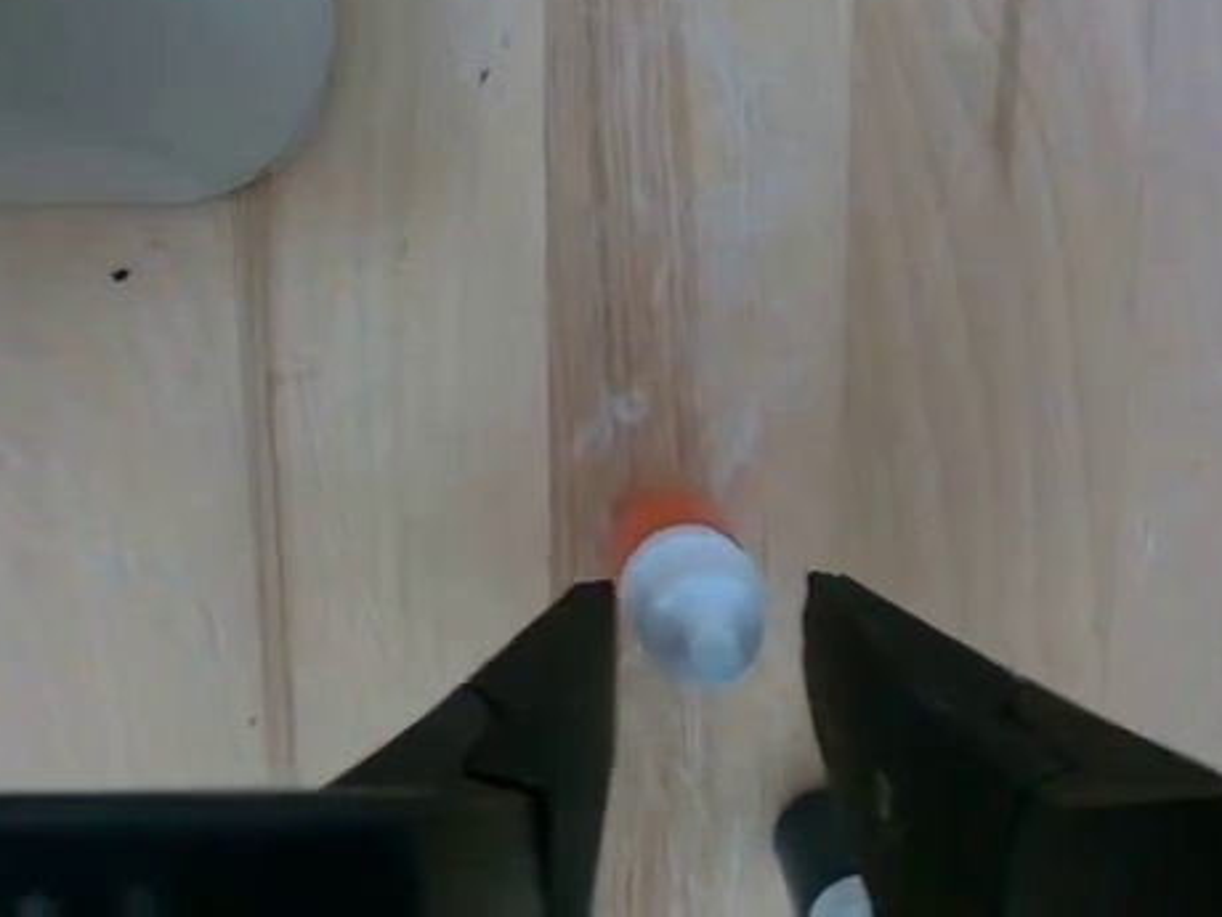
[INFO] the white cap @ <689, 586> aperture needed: 0.020 meters
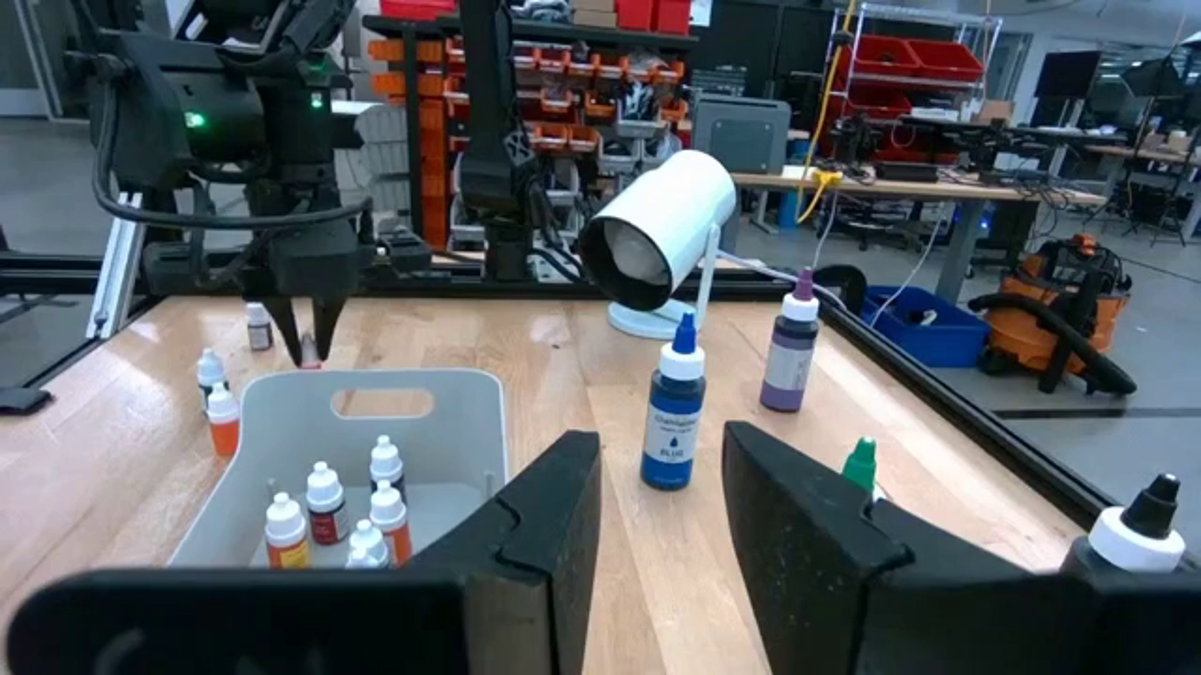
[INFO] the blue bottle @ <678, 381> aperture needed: 0.031 meters
